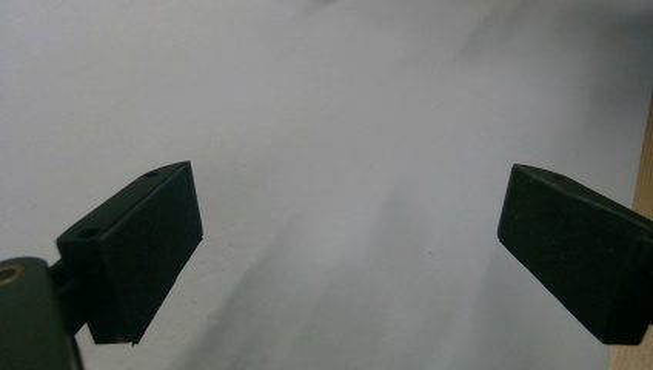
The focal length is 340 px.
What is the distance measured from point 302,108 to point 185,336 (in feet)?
0.41

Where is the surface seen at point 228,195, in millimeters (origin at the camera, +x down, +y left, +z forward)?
(4, 44, 151)

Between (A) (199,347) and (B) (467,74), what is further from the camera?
(B) (467,74)

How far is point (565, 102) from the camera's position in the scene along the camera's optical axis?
0.20m

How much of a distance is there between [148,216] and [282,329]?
69 mm

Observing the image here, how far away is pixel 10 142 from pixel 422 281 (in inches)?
7.99

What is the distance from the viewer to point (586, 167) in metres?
0.17

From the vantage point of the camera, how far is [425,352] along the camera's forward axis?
0.389ft

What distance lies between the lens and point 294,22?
23.7 cm

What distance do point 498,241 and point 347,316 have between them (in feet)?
0.25

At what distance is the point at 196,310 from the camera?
122 mm

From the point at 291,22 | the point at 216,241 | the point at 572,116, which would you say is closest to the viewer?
the point at 216,241

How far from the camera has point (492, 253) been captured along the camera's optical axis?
142 mm

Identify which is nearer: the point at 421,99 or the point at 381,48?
the point at 421,99

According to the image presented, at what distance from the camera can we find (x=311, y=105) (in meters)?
0.19

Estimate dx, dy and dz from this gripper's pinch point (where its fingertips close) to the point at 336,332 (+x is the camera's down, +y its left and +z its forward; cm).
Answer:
(5.1, 0.6, 0.9)

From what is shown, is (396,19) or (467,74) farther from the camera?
(396,19)

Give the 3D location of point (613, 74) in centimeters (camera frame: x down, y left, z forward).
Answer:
(-7.5, -19.4, 22.4)

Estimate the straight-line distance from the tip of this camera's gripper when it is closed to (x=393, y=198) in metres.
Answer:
0.05

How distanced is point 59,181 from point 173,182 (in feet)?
0.35

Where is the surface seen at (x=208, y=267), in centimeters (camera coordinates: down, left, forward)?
(3.2, 4.7, 13.2)

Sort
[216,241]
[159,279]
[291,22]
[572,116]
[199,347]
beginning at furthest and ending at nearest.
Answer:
1. [291,22]
2. [572,116]
3. [216,241]
4. [199,347]
5. [159,279]

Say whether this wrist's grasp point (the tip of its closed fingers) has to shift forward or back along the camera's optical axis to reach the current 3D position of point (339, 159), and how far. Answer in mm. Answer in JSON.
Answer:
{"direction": "forward", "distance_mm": 55}

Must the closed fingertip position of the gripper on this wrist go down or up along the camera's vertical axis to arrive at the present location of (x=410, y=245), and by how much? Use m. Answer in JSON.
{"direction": "down", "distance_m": 0.024}

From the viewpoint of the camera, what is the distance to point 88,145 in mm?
163

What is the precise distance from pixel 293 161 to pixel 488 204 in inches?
3.75

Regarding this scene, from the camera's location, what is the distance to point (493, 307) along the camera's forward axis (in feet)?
0.42
